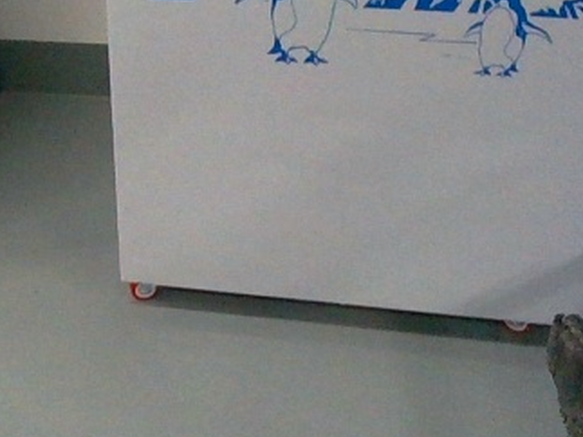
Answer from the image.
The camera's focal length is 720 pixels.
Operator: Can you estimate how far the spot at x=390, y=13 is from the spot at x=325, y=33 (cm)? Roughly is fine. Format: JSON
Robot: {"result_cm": 6}
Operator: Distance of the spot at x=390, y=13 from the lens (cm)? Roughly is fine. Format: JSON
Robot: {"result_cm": 60}
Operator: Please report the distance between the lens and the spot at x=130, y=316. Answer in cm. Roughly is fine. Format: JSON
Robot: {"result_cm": 84}
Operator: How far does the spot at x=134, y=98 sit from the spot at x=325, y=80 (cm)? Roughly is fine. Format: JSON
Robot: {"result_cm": 17}
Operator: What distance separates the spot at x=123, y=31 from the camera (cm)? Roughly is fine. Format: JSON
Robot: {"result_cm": 62}
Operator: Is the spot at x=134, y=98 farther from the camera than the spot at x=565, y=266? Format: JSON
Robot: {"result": false}
